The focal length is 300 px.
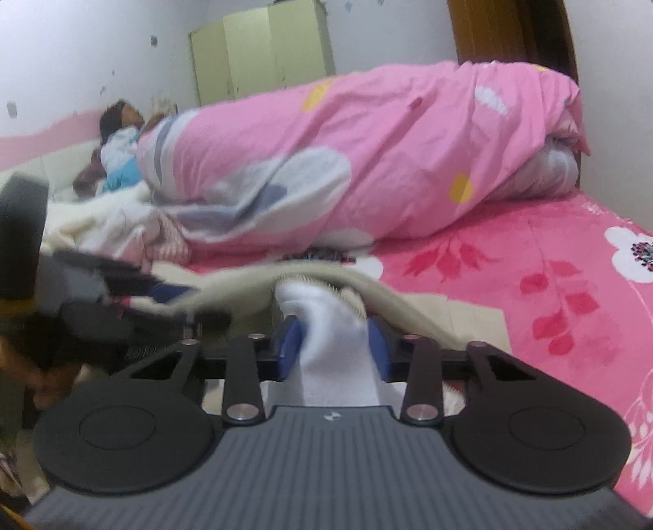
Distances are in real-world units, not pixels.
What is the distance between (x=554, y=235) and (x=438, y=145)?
0.258 meters

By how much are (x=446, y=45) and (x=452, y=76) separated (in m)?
1.928

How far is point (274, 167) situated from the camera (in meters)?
0.438

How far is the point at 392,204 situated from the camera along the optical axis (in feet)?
1.422

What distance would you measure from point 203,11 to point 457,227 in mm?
2946

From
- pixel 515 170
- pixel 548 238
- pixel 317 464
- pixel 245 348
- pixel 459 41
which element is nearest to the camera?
pixel 317 464

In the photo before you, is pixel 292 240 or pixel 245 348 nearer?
pixel 245 348

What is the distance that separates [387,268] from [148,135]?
0.574m

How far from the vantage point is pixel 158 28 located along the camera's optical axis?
59.05 inches

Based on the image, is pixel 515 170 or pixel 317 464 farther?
pixel 515 170

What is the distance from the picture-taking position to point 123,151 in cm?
100.3

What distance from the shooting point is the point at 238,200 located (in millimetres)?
464

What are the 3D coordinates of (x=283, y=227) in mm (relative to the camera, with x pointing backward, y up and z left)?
(-458, 42, 72)

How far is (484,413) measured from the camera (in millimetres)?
53

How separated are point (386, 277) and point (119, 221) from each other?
449 millimetres

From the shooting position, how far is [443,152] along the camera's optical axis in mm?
444

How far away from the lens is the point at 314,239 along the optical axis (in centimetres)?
47.2

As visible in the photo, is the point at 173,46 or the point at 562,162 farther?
the point at 173,46

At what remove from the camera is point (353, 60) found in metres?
2.092

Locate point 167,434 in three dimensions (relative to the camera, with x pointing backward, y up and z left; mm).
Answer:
(-45, -34, 31)

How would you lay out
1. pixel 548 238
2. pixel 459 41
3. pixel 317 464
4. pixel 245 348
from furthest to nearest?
1. pixel 459 41
2. pixel 548 238
3. pixel 245 348
4. pixel 317 464

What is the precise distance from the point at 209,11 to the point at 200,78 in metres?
0.905

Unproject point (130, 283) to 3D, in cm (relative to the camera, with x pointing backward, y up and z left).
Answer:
(-20.6, -2.2, 15.9)
